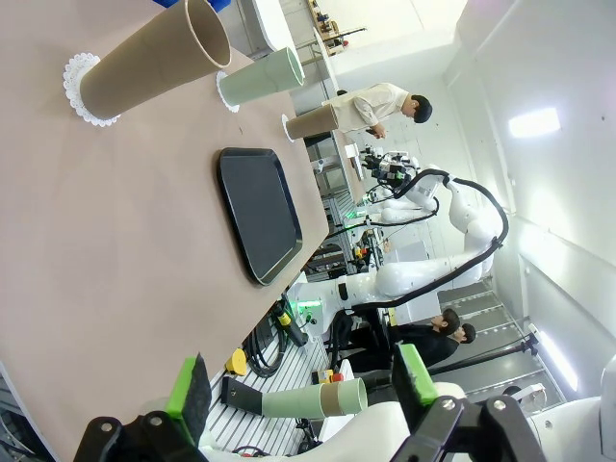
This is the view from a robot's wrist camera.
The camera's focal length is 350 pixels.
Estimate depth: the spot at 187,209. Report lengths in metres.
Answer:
~0.476 m
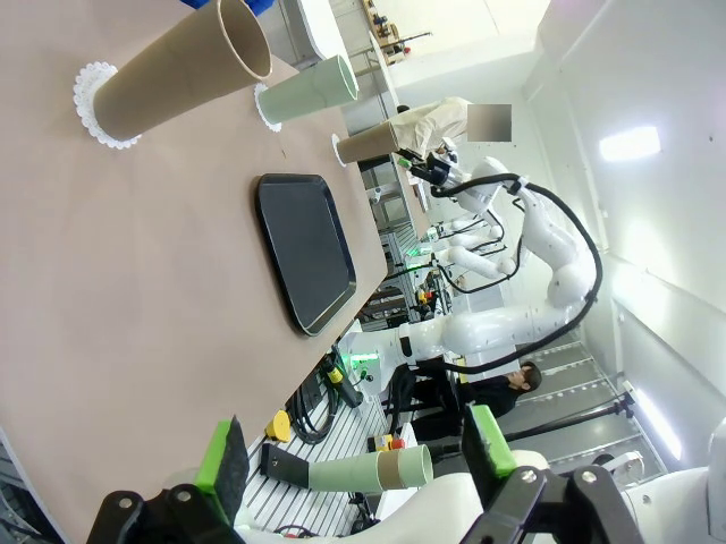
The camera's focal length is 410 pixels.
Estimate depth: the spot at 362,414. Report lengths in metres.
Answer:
~1.107 m
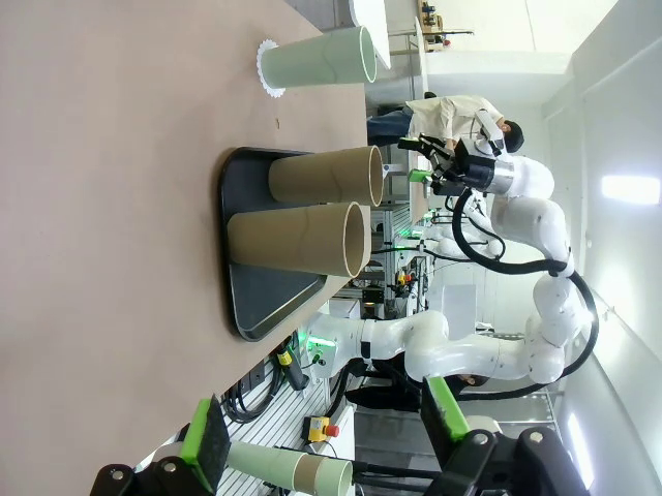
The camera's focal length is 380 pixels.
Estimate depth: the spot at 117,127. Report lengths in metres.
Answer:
~0.279 m
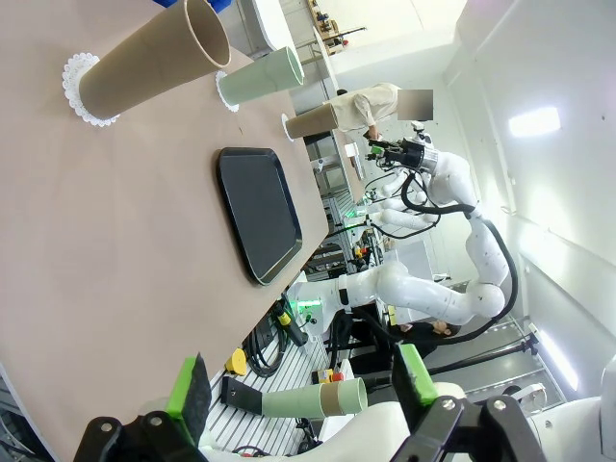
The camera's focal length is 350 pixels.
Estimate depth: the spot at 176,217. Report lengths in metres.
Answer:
~0.445 m
